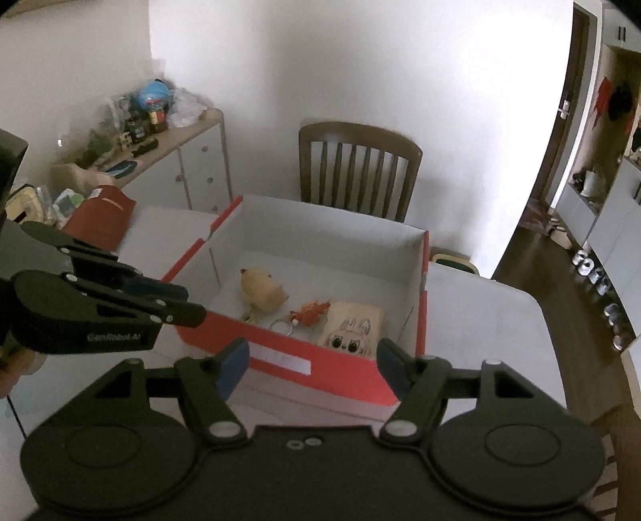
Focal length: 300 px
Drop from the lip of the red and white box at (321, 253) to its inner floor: 10.2 cm
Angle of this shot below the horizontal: 42°
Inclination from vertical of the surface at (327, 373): 3°
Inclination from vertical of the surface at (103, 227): 54°
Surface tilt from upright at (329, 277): 89°
